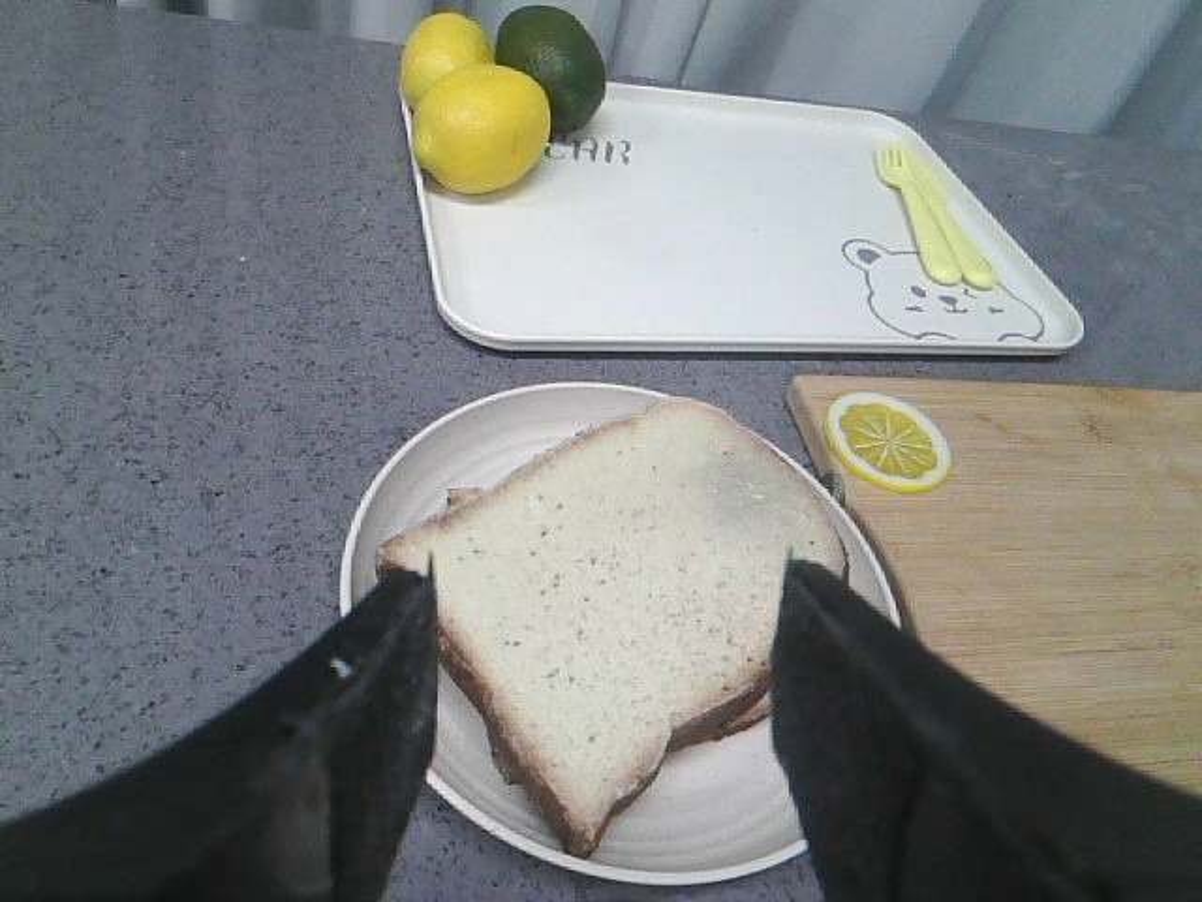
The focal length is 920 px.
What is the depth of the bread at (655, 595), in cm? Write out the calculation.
True size ~ 13.8 cm
Edge pixels: (475, 705), (817, 498)
Apparent size = sqrt((817 - 475)**2 + (705 - 498)**2) = 400 px
Depth = focal length * true size / apparent size = 920 * 13.8 / 400 = 31.7 cm
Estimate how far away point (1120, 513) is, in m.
0.43
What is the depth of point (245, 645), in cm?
30.4
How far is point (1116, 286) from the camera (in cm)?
61.8
